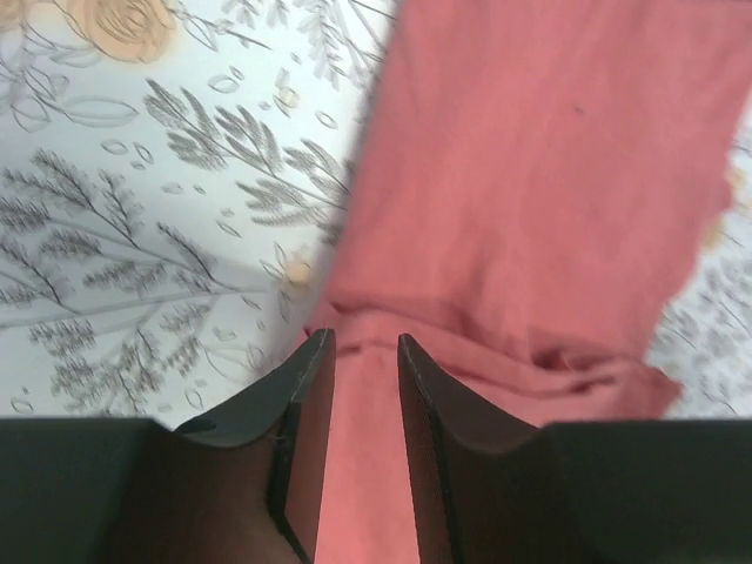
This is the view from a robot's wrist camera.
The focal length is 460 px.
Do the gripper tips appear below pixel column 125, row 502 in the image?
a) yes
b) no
b) no
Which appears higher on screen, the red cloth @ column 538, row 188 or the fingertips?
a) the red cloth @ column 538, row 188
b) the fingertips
a) the red cloth @ column 538, row 188
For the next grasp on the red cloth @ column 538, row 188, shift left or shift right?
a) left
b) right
b) right
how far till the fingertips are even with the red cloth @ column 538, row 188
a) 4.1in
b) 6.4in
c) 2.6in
a) 4.1in
